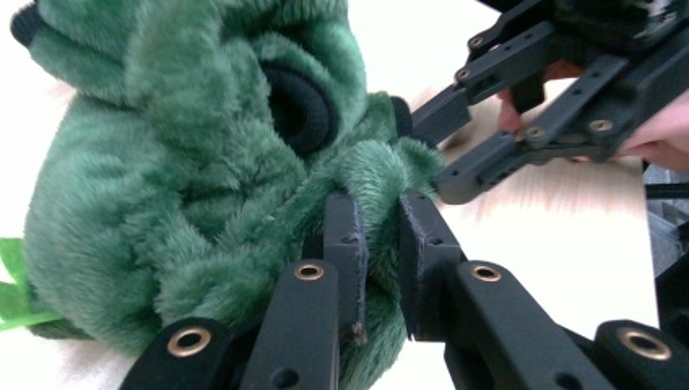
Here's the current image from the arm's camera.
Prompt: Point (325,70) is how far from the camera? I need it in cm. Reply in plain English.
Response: Roughly 12.8 centimetres.

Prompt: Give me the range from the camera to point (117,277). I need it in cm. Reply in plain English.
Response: 8.7 centimetres from the camera.

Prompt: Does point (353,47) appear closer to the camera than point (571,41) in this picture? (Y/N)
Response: Y

